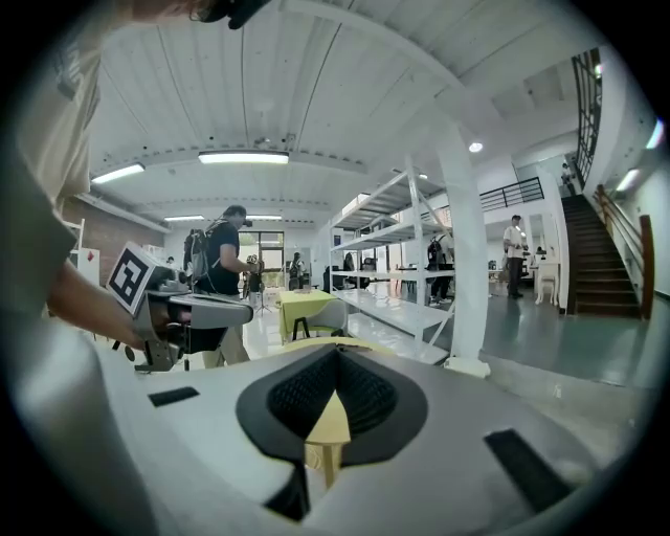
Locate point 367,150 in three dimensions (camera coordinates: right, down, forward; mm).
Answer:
(512, -1777, 2168)

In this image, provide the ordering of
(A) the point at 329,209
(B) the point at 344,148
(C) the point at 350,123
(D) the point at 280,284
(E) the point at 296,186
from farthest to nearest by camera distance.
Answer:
(D) the point at 280,284
(A) the point at 329,209
(E) the point at 296,186
(B) the point at 344,148
(C) the point at 350,123

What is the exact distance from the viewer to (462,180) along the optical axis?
3.584ft

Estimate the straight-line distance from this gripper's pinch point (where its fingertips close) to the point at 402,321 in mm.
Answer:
1414

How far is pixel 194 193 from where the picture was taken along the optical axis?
2773mm

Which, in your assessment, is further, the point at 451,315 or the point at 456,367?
the point at 451,315

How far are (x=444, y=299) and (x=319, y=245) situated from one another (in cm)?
394.1

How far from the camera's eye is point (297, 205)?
13.495 feet

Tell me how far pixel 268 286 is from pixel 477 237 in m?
5.242

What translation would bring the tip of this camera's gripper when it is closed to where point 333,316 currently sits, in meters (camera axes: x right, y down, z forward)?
(-0.013, 0.468, 1.370)

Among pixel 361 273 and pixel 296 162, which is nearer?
pixel 361 273

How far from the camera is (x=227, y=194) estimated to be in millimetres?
3185

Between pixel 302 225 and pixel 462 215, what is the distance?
15.476ft

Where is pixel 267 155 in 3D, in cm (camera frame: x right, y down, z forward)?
(-85.3, -134.5, 167.3)

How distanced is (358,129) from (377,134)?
289 mm

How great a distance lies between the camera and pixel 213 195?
121.47 inches

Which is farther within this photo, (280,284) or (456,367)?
(280,284)

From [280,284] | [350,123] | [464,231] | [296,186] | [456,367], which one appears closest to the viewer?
[456,367]

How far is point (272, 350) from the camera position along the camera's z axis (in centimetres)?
210.7

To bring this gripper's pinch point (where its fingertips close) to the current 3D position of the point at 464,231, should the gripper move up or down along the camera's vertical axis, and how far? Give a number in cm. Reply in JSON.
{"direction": "up", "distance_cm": 31.6}

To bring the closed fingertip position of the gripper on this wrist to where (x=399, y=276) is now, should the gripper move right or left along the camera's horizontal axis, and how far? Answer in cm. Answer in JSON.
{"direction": "right", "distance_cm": 55.1}

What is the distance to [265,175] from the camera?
106.80 inches

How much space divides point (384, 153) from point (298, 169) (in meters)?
1.531

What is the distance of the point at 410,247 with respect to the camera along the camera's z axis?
7148 millimetres

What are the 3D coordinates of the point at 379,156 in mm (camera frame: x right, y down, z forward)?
(719, -1738, 2259)

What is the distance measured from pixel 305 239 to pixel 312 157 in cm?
318.2

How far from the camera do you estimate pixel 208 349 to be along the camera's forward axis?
0.182m
